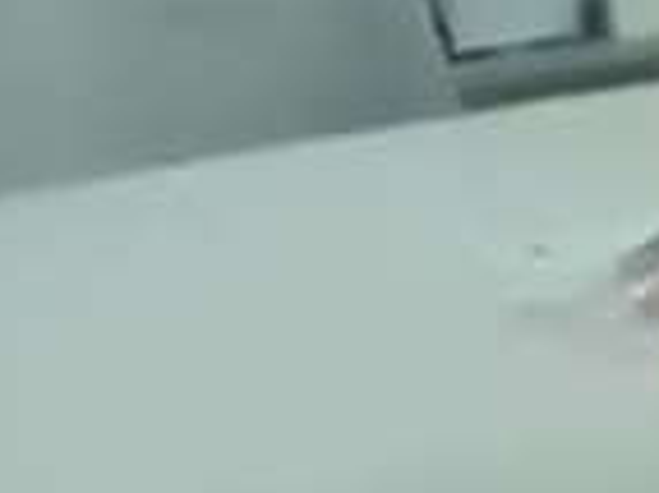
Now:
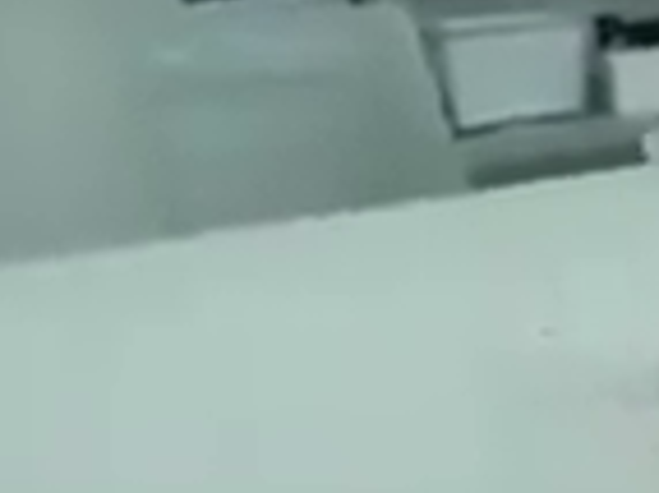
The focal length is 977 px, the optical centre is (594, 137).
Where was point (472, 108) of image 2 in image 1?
[467, 32]
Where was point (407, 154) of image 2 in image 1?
[402, 78]
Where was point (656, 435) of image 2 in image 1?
[649, 349]
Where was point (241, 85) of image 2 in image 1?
[234, 11]
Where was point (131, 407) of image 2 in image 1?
[115, 331]
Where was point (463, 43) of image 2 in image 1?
out of view
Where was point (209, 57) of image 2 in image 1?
out of view
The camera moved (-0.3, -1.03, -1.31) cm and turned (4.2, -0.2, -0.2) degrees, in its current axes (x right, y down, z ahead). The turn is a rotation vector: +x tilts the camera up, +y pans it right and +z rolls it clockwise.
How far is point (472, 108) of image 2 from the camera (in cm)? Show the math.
In image 1: (467, 32)
Lens distortion: small
Corrected for the turn = (467, 32) rotated by (-4.2, 0.2, 0.2) degrees = (471, 104)
Disparity in y = 104 − 108 = -4 px, too small to triangulate
Estimated depth ≈ 226.1 cm
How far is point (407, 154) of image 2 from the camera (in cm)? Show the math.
In image 1: (402, 78)
Lens distortion: small
Corrected for the turn = (402, 78) rotated by (-4.2, 0.2, 0.2) degrees = (406, 149)
Disparity in y = 149 − 154 = -5 px, too small to triangulate
Estimated depth ≈ 166.4 cm
